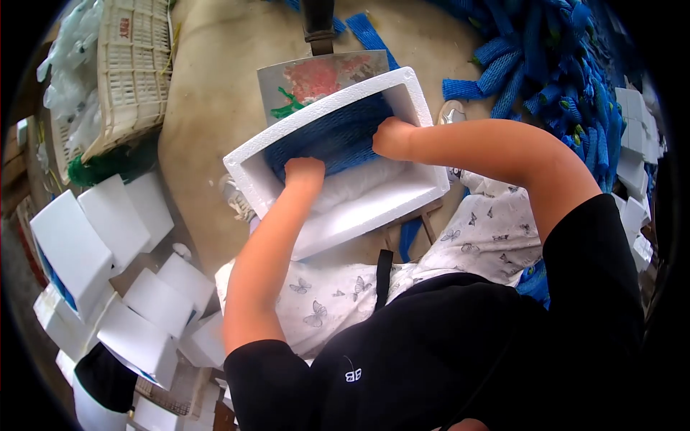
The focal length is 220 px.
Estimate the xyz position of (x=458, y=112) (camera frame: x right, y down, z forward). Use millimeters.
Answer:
(326, -255, 481)

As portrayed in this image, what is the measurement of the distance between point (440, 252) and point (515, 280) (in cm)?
18.7

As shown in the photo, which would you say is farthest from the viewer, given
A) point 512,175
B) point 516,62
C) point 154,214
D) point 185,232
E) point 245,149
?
point 185,232

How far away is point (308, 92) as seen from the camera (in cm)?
42.7

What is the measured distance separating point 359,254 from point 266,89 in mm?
577

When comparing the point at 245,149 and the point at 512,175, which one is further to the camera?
the point at 245,149

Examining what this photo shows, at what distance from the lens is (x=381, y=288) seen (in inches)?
16.11

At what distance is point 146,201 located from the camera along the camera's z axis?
46.8 cm

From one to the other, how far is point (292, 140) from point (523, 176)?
15.15 inches

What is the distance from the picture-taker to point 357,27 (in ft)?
1.33

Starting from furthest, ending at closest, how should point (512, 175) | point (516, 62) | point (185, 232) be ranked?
point (185, 232) → point (516, 62) → point (512, 175)

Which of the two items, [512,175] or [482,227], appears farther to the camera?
[482,227]

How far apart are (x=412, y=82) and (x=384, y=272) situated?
35.2cm

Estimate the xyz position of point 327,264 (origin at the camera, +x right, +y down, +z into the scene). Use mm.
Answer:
(-31, 195, 758)

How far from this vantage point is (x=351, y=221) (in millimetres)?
433

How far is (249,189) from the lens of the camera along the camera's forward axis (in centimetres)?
34.3

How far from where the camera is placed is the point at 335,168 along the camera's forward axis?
0.44m

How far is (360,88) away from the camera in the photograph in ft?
0.94

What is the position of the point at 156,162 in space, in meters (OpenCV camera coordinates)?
(-0.553, -0.143, 0.502)

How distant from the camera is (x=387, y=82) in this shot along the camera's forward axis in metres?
0.28

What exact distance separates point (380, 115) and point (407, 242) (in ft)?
1.33

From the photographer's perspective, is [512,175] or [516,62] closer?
[512,175]

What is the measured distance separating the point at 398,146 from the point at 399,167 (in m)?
0.12
